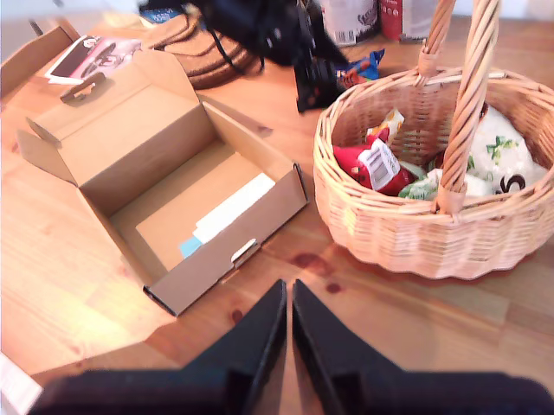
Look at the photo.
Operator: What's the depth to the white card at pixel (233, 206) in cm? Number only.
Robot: 48.1
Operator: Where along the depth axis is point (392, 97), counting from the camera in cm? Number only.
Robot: 39.0
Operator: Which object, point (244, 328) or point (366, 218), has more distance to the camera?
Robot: point (366, 218)
